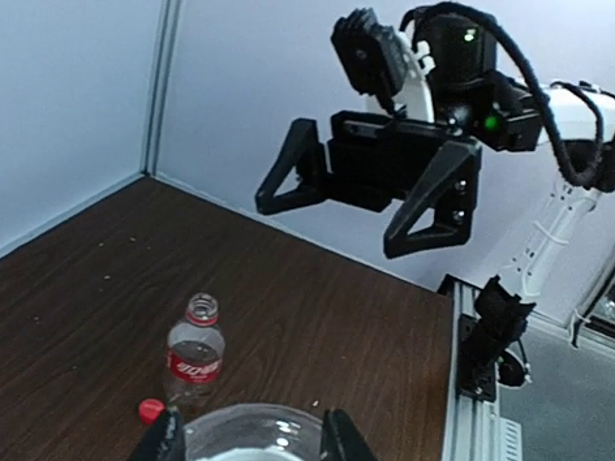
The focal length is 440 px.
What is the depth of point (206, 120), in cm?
92.1
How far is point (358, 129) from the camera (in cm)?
30.7
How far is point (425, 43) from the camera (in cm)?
30.0
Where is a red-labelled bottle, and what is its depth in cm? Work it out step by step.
Pixel: (197, 340)
Edges: (168, 348), (221, 355)
Span in the image = sqrt((221 - 168)^2 + (355 - 348)^2) = 53 px
Physical span ≈ 5.5 cm
Distance from the camera = focal length * physical span / span in the image = 440 * 5.5 / 53 = 45.7 cm
